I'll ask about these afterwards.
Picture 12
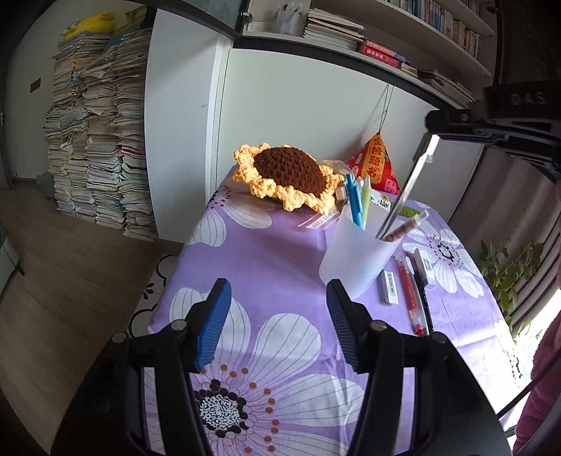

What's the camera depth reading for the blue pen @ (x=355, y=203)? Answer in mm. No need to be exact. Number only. 217
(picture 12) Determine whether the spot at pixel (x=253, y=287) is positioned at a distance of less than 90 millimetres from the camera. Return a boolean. False
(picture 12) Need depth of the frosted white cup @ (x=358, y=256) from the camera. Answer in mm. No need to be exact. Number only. 203
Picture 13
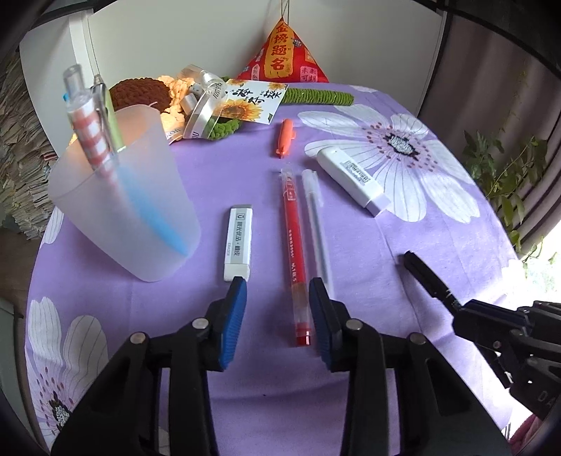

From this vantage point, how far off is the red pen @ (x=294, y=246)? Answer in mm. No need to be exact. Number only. 146
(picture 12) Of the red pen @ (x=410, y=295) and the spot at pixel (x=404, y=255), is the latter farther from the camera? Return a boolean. True
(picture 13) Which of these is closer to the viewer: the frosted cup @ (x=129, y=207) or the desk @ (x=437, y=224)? frosted cup
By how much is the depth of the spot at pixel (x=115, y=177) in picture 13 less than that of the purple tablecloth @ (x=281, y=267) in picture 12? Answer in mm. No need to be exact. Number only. 198
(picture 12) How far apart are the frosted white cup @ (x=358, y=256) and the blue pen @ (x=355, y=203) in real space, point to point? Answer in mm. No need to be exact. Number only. 56
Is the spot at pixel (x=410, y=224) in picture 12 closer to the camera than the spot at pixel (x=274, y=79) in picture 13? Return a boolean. True
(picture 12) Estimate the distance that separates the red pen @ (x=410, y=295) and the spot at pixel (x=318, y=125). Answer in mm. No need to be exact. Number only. 559
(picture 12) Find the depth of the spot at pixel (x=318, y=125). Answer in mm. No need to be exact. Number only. 617
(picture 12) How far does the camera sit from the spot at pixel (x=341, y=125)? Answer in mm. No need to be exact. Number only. 613
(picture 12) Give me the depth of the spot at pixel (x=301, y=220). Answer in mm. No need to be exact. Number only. 352
